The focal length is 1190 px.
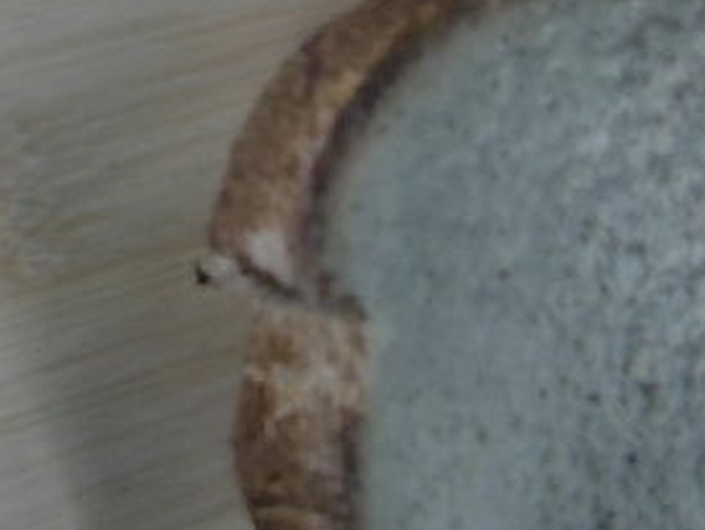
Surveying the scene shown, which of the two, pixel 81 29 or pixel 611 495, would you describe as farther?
pixel 611 495

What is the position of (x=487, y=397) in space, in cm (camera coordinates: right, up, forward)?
(1.6, -1.6, 14.3)

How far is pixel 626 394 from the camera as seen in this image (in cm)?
15.5

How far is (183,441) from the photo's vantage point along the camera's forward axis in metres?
0.149

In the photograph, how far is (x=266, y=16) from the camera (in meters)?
0.136

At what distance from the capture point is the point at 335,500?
0.132 meters

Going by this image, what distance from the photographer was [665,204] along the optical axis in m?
0.148

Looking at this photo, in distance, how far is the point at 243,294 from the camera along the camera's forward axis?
135 millimetres

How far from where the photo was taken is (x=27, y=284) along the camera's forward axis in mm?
136

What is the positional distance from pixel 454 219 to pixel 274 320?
0.023 meters

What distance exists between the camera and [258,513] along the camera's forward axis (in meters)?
0.137

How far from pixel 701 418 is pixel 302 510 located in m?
0.060

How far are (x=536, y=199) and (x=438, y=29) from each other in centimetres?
2.4

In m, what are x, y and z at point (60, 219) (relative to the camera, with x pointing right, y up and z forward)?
(-0.033, 0.005, 0.135)

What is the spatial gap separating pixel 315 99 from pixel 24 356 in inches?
1.81

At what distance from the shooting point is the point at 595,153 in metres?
0.140

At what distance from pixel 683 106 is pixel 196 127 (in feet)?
0.192

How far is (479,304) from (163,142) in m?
0.041

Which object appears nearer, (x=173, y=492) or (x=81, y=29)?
(x=81, y=29)

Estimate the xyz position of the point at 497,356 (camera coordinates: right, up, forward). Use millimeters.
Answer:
(17, -11, 142)

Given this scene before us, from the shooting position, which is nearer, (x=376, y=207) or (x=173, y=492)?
(x=376, y=207)
